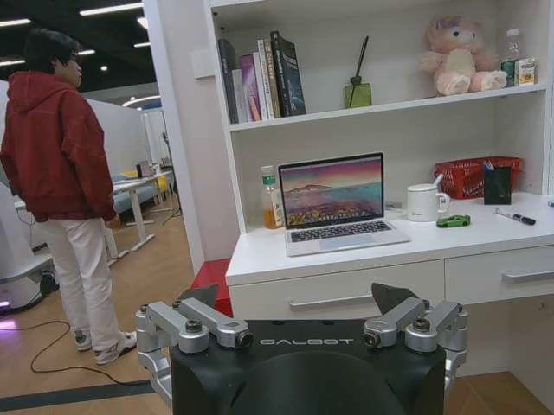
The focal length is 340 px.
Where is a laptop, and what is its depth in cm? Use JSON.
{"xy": [333, 199], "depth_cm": 100.2}
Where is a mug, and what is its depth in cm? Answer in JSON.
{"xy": [426, 202], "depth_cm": 96.2}
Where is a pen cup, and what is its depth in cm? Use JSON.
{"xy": [497, 194], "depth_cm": 104.2}
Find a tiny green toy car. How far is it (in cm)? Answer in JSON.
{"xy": [454, 220], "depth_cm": 89.4}
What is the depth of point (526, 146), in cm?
112.8
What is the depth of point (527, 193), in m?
1.141
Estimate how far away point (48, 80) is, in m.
1.509
